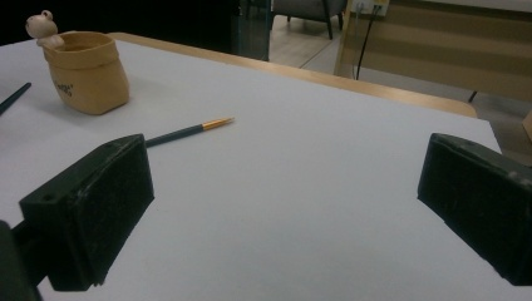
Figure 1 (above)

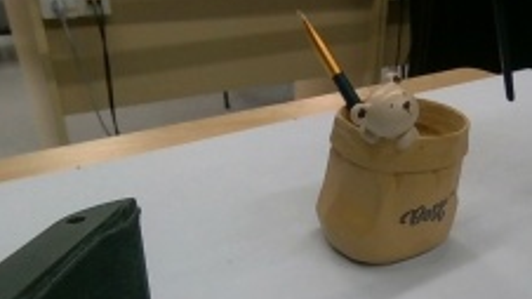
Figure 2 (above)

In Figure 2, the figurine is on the right.
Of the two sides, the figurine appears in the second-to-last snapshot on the left.
